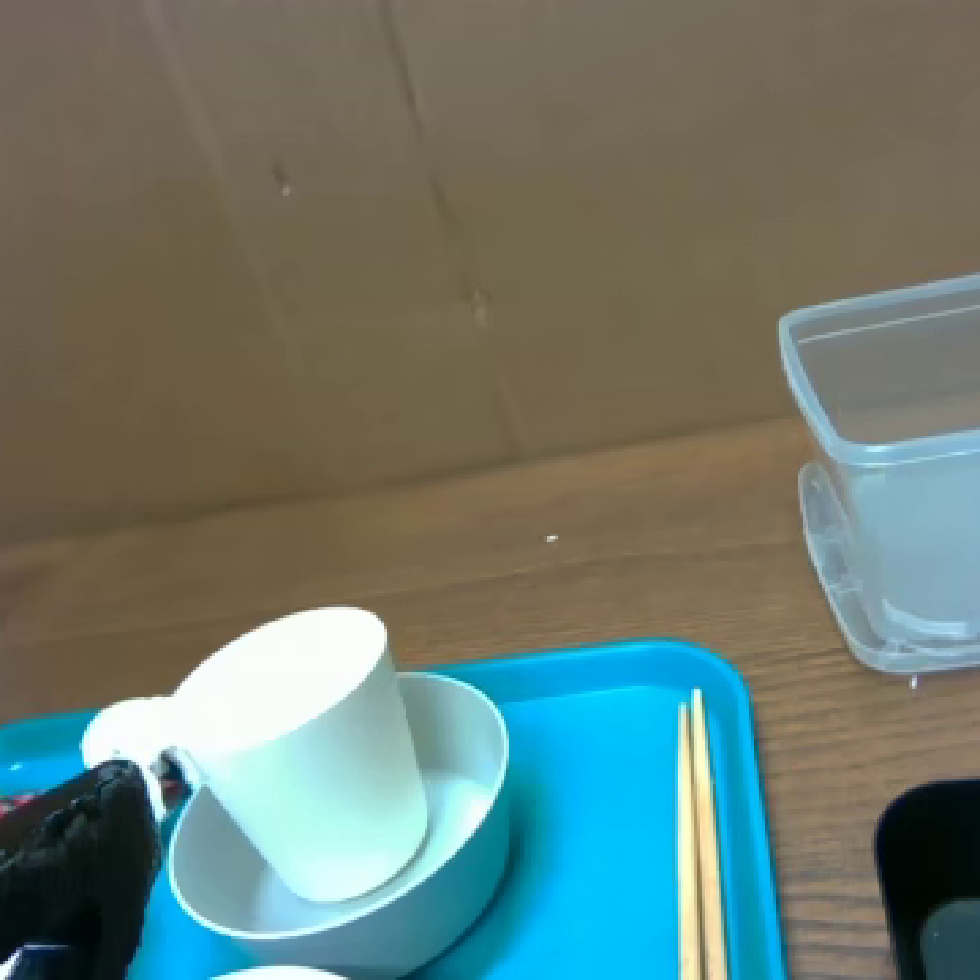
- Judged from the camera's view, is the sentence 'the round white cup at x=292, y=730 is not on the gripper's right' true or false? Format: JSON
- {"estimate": "true"}
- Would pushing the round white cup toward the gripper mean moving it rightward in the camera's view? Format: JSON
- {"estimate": "yes"}
